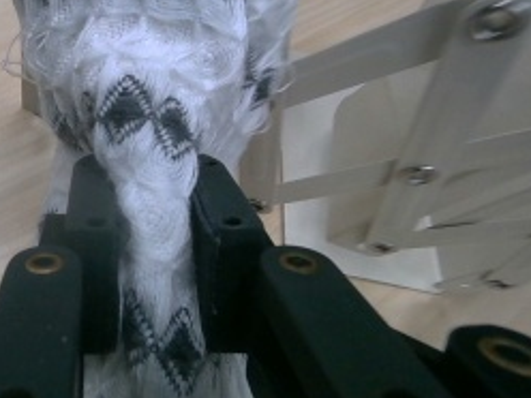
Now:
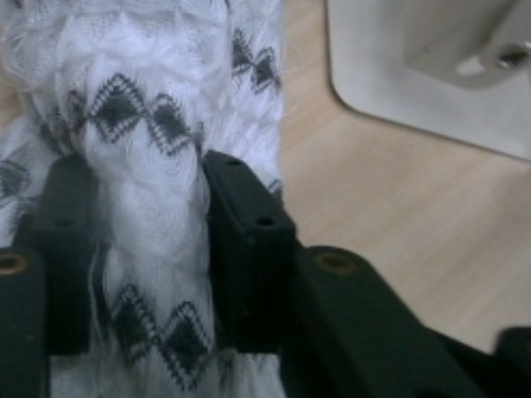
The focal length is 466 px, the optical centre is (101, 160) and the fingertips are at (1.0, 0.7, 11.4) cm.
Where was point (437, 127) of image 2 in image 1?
[362, 273]
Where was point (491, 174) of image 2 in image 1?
[401, 304]
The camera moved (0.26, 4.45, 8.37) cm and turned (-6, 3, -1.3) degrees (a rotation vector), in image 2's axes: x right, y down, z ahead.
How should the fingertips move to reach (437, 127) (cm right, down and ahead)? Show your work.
In image 1: (362, 273)
Lens distortion: small
Without the rotation = (362, 273) rotated by (6, -3, 1.3) degrees = (324, 225)
Parallax in x = 324 - 437 = -113 px
Pixels from centre = 324 - 101 = 223 px
Depth = (focal length * move right - pixels from centre * move ahead) / parallax = (466 * 0.26 - 223 * 8.37) / (-113) = (121.16 - 1866.51) / (-113) = -1745.35 / (-113) = 15.4 cm
Right of the camera = (x - centre x) * depth / focal length = (437 - 101) * 15.4 / 466 = 11.1 cm
Down from the camera = (y - centre y) * depth / focal length = (127 - 160) * 15.4 / 466 = -1.1 cm
Offset = (right, down, depth) - fingertips = (11.1, -1.1, 15.4) - (1.0, 0.7, 11.4) = (10.1, -1.8, 4.0) cm
Between the fingers? no
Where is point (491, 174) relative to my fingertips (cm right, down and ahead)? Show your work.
In image 1: (401, 304)
Lens distortion: small
Without the rotation = (401, 304) rotated by (6, -3, 1.3) degrees = (358, 255)
Parallax in x = 358 - 491 = -133 px
Pixels from centre = 358 - 101 = 257 px
Depth = (focal length * move right - pixels from centre * move ahead) / parallax = (466 * 0.26 - 257 * 8.37) / (-133) = (121.16 - 2151.09) / (-133) = -2029.93 / (-133) = 15.3 cm
Right of the camera ~ 13.0 cm
Down from the camera ~ 0.5 cm
Offset = (right, down, depth) - fingertips = (13.0, 0.5, 15.3) - (1.0, 0.7, 11.4) = (12.0, -0.2, 3.9) cm
Between the fingers? no
